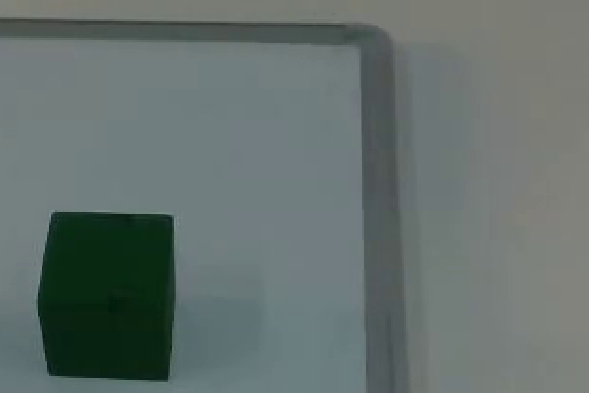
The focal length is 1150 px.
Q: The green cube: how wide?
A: I'd estimate 0.05 m.
